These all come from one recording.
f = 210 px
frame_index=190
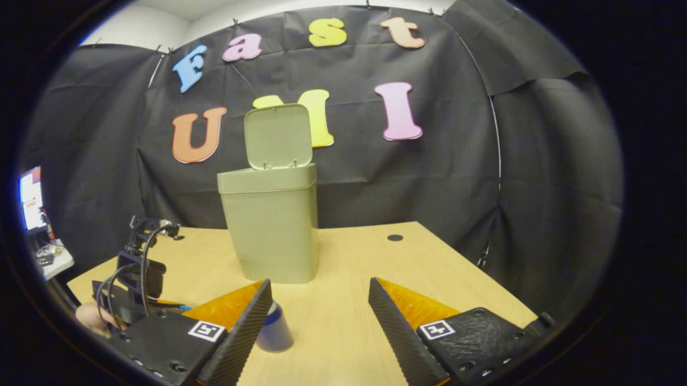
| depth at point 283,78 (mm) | 766 |
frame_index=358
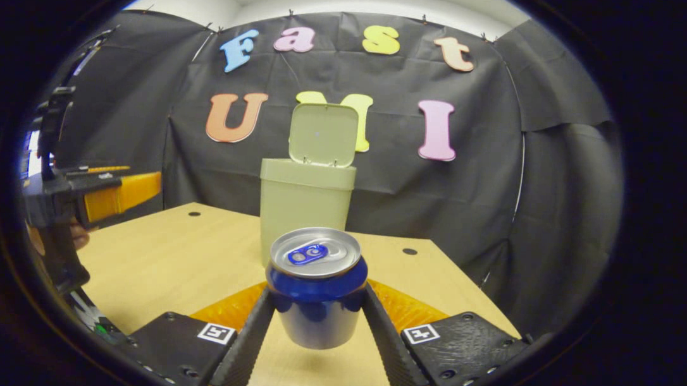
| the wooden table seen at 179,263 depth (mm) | 356 |
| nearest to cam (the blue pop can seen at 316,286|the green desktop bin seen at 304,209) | blue pop can |
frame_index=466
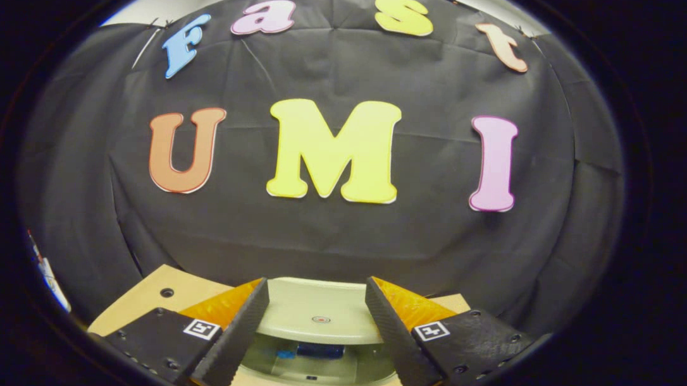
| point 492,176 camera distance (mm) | 447 |
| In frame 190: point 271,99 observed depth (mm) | 782 |
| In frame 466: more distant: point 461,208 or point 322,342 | point 461,208 |
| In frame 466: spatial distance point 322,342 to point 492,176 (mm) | 571 |
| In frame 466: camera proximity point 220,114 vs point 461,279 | point 220,114 |
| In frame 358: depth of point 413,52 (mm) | 727 |
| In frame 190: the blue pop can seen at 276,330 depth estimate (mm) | 188 |
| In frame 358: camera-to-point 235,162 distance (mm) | 829 |
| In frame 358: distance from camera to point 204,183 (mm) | 831 |
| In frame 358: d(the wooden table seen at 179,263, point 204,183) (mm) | 610 |
